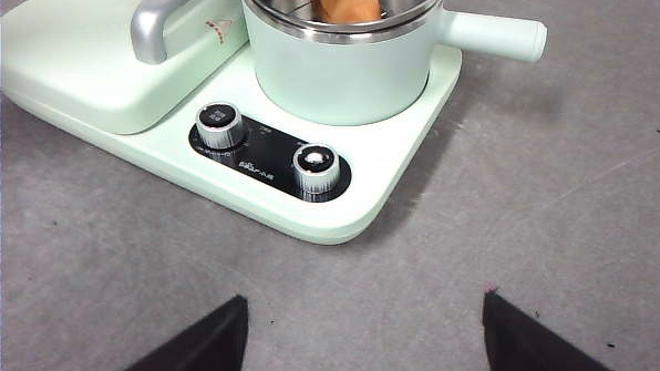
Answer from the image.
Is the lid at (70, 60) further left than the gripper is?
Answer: yep
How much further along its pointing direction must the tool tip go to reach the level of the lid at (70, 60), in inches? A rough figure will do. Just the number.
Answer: 12
